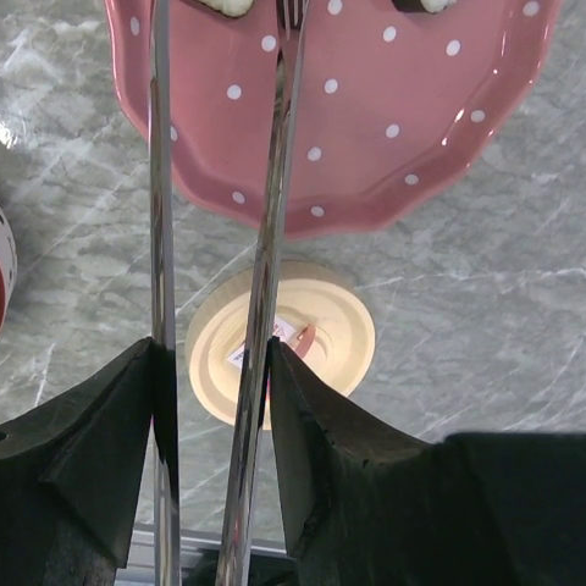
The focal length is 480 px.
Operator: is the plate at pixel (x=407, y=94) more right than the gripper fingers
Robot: Yes
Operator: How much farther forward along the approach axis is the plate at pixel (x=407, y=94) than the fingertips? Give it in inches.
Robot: 5.5
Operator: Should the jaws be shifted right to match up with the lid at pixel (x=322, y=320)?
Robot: Yes
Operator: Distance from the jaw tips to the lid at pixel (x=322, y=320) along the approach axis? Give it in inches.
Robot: 3.5
